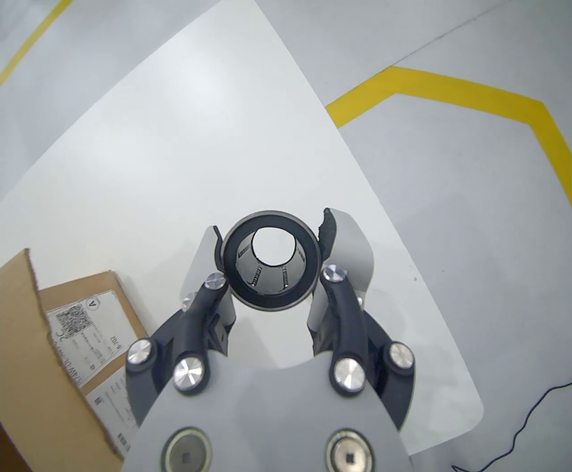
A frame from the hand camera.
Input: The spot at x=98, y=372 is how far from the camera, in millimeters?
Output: 197 mm.
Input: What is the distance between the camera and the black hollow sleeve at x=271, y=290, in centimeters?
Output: 11.0 cm.
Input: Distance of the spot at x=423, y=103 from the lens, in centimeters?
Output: 72.8 cm.
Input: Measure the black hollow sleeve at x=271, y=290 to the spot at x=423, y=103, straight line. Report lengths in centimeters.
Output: 95.2 cm.
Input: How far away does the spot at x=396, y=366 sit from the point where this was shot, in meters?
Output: 0.065 m.
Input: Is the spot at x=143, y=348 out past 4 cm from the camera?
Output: Yes.
